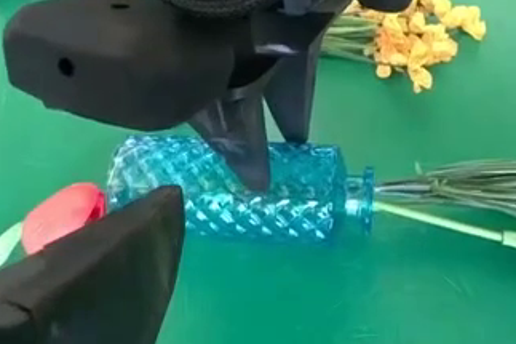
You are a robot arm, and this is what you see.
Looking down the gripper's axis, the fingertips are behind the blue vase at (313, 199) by 137 mm.
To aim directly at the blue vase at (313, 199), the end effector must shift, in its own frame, down.
